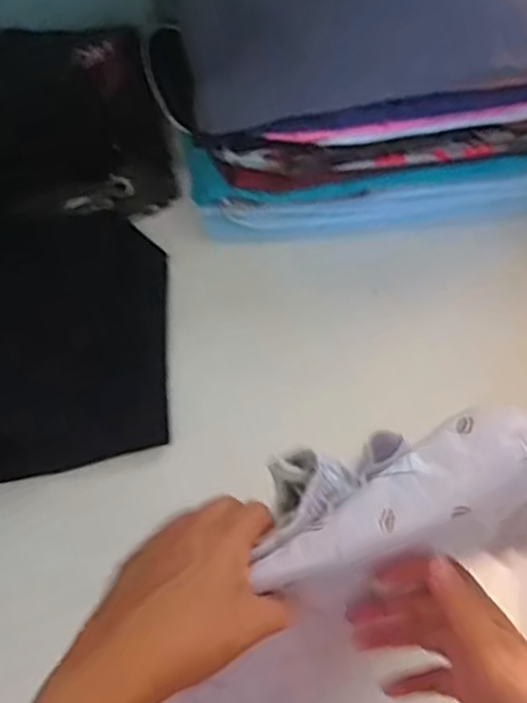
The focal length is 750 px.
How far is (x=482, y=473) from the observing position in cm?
38.5

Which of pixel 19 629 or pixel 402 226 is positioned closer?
pixel 19 629

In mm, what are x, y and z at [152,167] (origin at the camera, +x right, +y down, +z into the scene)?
(-100, -165, 676)

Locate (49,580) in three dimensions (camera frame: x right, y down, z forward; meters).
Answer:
(-0.167, 0.178, 0.577)

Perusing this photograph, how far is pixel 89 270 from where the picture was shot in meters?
0.629

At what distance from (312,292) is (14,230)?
26.1cm

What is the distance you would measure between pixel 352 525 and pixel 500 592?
0.236 meters

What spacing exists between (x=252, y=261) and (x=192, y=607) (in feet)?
1.271

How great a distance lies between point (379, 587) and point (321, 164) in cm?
33.3

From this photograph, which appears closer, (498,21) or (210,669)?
(210,669)

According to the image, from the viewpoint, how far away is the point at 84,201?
2.131 feet

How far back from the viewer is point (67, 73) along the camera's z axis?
0.666m

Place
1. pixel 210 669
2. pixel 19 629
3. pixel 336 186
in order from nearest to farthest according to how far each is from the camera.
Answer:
1. pixel 210 669
2. pixel 19 629
3. pixel 336 186

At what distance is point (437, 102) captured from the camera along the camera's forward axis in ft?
1.957

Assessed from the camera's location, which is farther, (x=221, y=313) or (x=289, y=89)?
(x=221, y=313)

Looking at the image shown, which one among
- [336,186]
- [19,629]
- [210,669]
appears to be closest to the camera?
[210,669]

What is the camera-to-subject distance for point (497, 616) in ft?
1.286

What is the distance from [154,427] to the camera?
58.1cm

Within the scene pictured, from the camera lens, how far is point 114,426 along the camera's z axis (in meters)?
0.582

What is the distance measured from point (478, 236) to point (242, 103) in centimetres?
24.0

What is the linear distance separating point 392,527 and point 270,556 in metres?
0.063

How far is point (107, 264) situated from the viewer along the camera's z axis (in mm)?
636

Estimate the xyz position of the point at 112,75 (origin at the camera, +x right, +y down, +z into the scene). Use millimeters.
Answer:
(-132, -241, 659)
